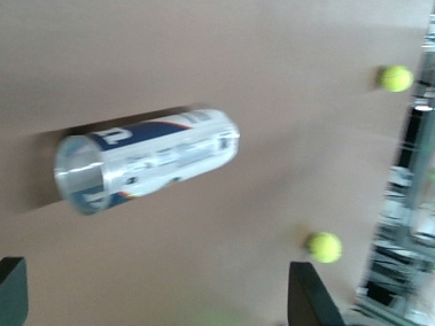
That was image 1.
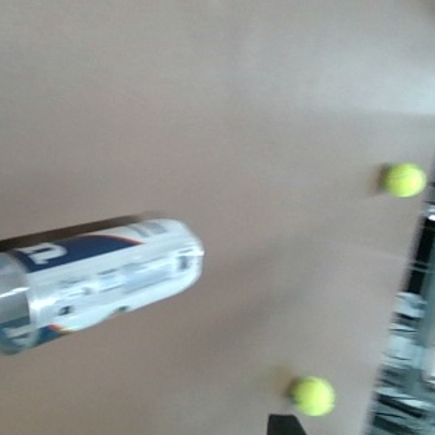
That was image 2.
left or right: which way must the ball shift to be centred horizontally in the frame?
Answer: left
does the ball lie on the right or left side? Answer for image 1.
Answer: right
